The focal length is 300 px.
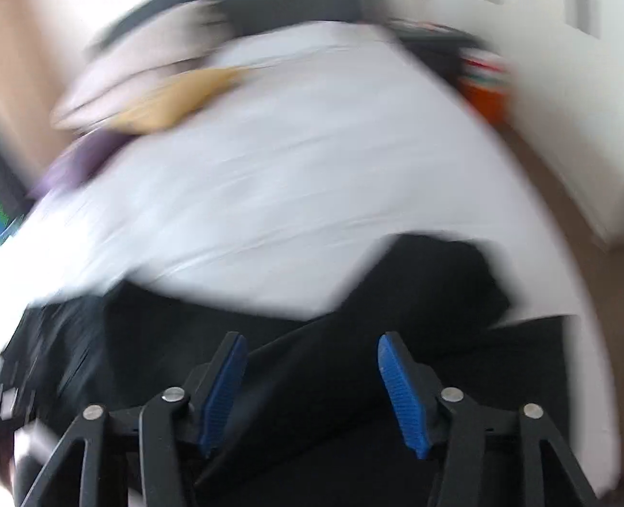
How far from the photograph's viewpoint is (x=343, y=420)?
0.202 meters

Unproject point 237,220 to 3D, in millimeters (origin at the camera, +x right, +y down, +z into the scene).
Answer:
(-112, -49, 431)

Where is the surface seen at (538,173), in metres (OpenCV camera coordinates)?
(1.013, -0.365, 1.006)

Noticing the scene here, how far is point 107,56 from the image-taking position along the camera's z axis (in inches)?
39.92

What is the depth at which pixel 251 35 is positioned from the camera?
139.9 cm

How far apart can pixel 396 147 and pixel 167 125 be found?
2.422 feet

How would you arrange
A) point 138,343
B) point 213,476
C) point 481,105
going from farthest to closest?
1. point 481,105
2. point 138,343
3. point 213,476

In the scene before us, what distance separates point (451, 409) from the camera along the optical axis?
2.74 inches

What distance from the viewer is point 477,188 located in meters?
0.365

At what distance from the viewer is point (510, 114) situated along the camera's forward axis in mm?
1217

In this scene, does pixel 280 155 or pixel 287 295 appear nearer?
pixel 287 295

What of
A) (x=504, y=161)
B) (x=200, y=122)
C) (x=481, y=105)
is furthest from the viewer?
(x=481, y=105)

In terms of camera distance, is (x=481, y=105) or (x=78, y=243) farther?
(x=481, y=105)

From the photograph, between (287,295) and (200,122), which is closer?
(287,295)

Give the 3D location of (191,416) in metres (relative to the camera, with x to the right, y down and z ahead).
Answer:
(-0.036, 0.047, 0.072)

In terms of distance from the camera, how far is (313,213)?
1.316ft

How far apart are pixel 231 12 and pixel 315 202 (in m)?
1.699

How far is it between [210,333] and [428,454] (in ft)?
0.887

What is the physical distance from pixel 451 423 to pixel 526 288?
0.891 ft

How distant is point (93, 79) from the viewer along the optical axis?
103.7 centimetres

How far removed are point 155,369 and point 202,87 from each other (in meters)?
0.941

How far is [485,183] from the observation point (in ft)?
1.204

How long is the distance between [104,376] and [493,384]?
15.36 inches
